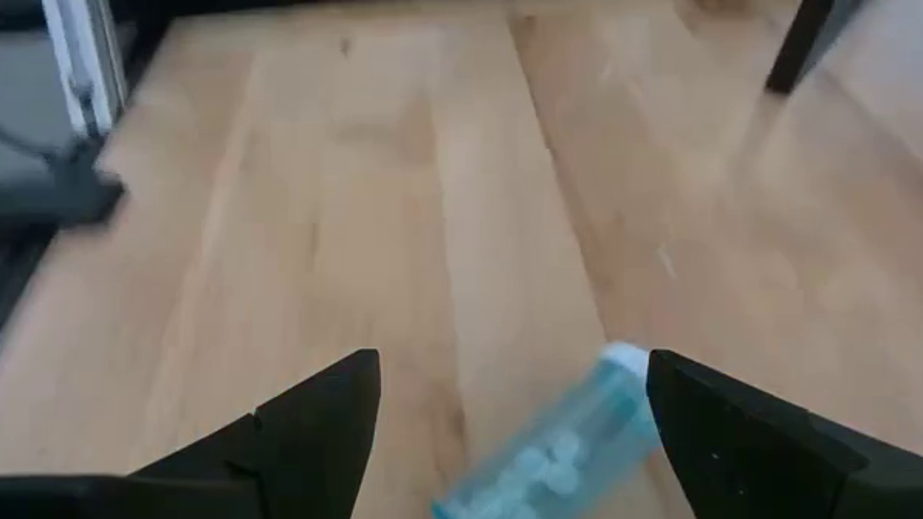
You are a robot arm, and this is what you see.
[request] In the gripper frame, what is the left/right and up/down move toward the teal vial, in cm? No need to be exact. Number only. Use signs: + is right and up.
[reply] [+1, -3]
